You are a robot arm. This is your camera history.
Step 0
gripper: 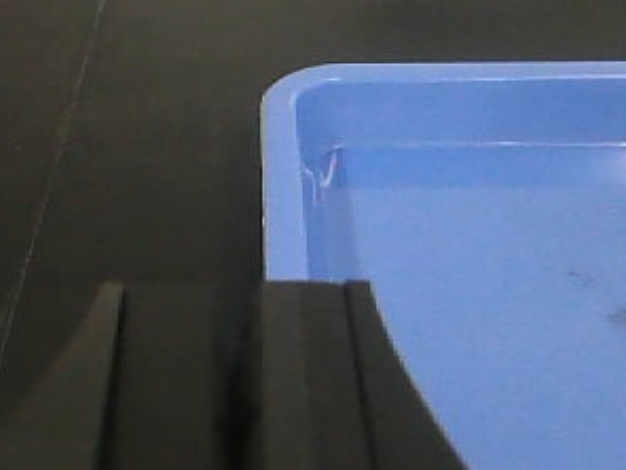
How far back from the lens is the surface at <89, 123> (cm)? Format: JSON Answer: {"answer_cm": 47}
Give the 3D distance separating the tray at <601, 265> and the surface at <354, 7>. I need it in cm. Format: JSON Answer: {"answer_cm": 24}
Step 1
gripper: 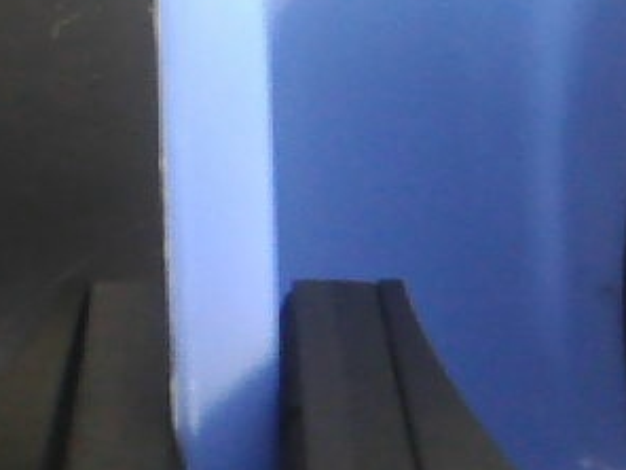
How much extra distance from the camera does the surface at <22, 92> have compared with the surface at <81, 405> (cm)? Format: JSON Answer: {"answer_cm": 27}
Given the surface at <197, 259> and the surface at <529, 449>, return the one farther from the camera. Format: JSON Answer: {"answer": "surface at <529, 449>"}
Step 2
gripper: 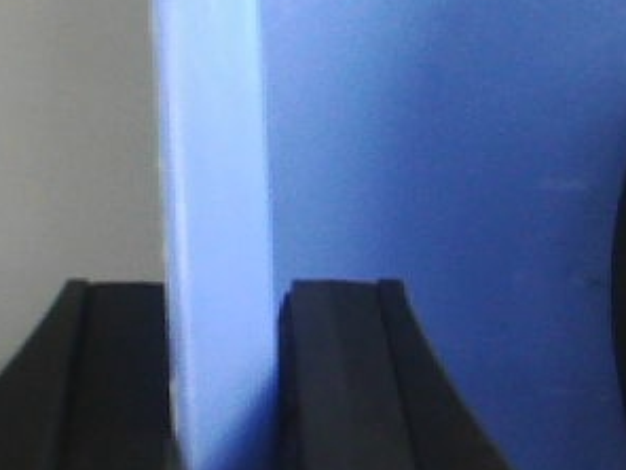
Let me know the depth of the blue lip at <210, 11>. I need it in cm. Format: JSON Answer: {"answer_cm": 11}
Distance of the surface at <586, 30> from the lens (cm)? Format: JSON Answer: {"answer_cm": 23}
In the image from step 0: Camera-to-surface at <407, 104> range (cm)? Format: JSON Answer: {"answer_cm": 45}
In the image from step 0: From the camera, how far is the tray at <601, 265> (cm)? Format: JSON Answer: {"answer_cm": 40}
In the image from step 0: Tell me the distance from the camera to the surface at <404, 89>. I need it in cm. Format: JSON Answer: {"answer_cm": 44}
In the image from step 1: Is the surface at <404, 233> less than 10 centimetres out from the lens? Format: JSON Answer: {"answer": false}
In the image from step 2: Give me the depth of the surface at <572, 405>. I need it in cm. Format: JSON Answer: {"answer_cm": 22}
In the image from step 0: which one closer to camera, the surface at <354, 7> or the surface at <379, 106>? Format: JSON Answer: {"answer": "surface at <379, 106>"}
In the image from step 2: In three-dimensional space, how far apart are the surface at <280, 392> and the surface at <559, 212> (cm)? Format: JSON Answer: {"answer_cm": 14}
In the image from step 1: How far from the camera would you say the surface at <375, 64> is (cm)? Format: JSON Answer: {"answer_cm": 19}
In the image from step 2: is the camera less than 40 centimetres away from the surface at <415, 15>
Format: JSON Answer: {"answer": true}
